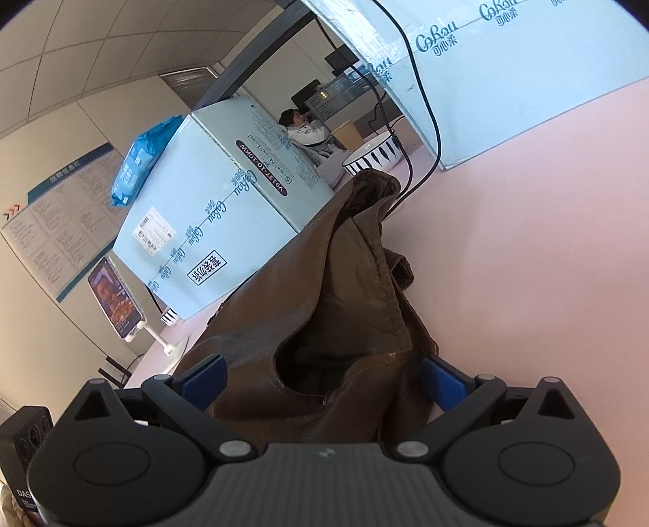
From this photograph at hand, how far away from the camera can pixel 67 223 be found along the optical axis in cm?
145.6

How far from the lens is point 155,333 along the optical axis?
0.56 m

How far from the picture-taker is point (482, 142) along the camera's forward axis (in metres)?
0.29

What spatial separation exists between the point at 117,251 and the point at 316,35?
3.79 metres

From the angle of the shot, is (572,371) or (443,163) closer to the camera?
(572,371)

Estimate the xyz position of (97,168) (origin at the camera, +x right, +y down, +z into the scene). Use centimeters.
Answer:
(-174.9, -91.2, 171.5)

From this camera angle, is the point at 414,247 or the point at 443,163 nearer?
the point at 414,247

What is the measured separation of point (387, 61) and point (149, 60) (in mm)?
3245

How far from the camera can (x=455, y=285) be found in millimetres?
189

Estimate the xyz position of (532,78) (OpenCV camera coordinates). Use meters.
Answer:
(0.230, -0.233, 0.216)

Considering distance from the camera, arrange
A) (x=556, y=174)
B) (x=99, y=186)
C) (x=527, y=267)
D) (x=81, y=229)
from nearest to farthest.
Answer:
1. (x=527, y=267)
2. (x=556, y=174)
3. (x=81, y=229)
4. (x=99, y=186)

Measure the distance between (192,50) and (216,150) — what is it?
353.0 centimetres

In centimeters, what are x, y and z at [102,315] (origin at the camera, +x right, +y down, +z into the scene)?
(-138.5, 17.7, 151.4)

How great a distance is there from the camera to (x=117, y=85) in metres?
1.93

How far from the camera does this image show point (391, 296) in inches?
6.43

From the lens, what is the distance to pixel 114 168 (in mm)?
1842

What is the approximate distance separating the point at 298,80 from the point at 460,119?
387.8 centimetres

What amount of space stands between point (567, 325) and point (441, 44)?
0.975 feet

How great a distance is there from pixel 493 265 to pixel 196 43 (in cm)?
385.6

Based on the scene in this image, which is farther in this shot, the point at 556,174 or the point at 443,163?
the point at 443,163

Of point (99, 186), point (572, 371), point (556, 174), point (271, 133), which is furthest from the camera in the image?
point (99, 186)

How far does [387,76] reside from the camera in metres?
0.27

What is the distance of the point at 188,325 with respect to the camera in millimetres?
674
